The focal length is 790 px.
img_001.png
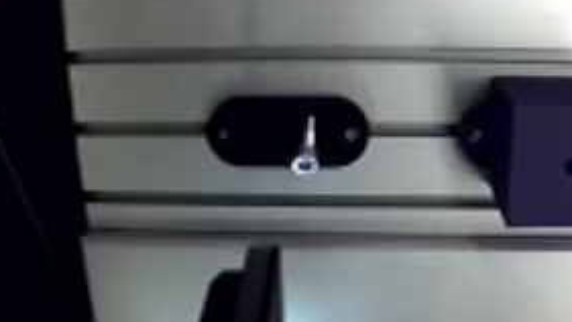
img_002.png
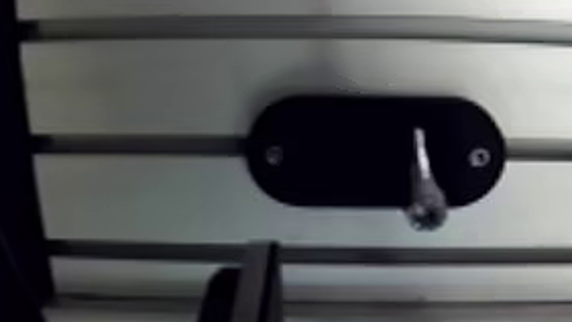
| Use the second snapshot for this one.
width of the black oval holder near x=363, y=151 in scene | 0.043 m |
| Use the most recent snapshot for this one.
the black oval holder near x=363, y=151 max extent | 0.105 m |
